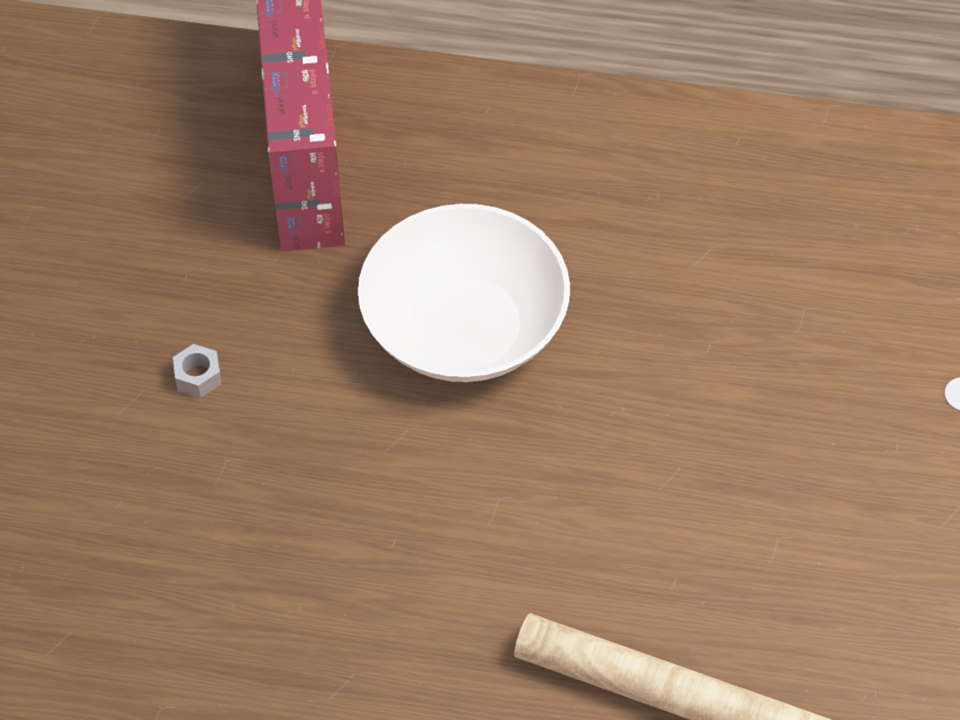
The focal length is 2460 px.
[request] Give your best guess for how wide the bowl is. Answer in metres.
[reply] Roughly 0.12 m.
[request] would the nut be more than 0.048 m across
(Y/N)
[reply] N.
